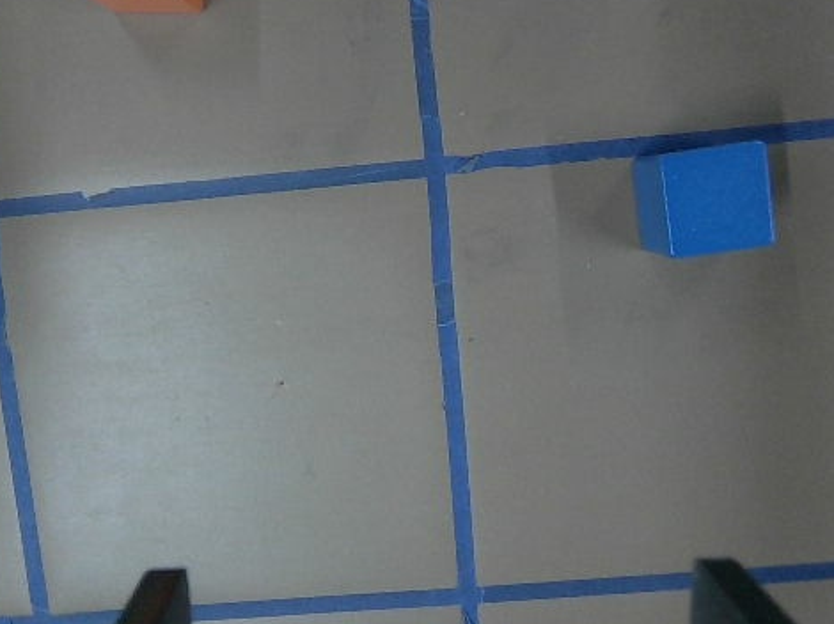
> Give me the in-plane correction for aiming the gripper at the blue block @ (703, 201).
It needs 14.0 centimeters right and 7.2 centimeters up.
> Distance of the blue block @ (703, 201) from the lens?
The depth is 38.4 centimeters.
